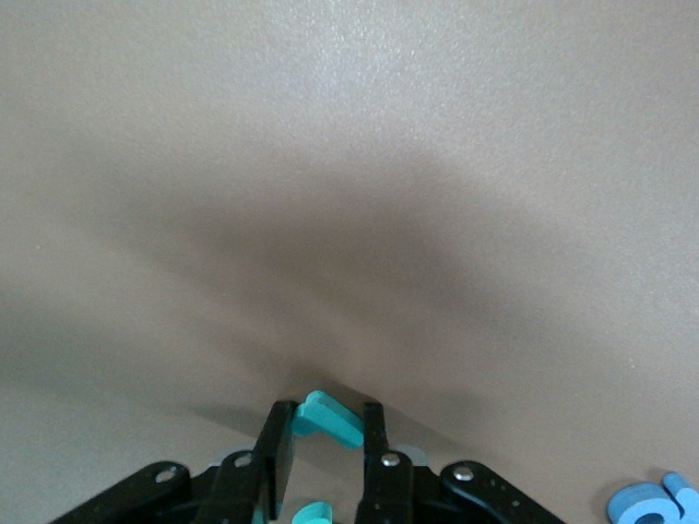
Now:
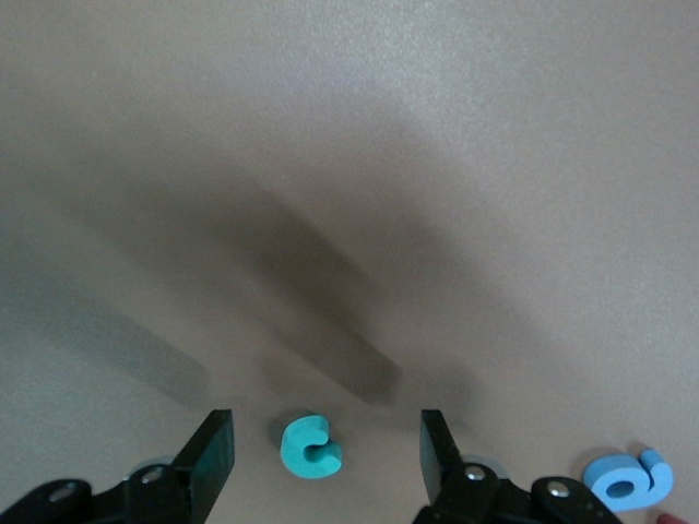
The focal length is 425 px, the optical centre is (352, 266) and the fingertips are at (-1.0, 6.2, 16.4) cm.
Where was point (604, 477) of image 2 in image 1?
[628, 512]
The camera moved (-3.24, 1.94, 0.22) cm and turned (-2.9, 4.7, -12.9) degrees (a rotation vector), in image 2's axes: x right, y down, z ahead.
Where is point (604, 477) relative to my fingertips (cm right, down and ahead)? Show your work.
Match in image 1: (628, 512)
Lens distortion: small
Corrected for the turn = (628, 512) rotated by (2.9, -4.7, 12.9) degrees = (520, 522)
Disparity in x = 520 - 604 = -84 px
Pixels from centre = 520 - 352 = 168 px
Depth = (focal length * move right - pixels from centre * move ahead) / disparity = (425 * (-3.24) - 168 * 0.22) / (-84) = (-1377 - 36.96) / (-84) = -1413.96 / (-84) = 16.8 cm
Right of the camera = (x - centre x) * depth / focal length = (604 - 352) * 16.8 / 425 = 10.0 cm
Down from the camera = (y - centre y) * depth / focal length = (477 - 266) * 16.8 / 425 = 8.3 cm
Offset = (right, down, depth) - fingertips = (10.0, 8.3, 16.8) - (-1.0, 6.2, 16.4) = (11.0, 2.1, 0.4) cm
Between the fingers? no
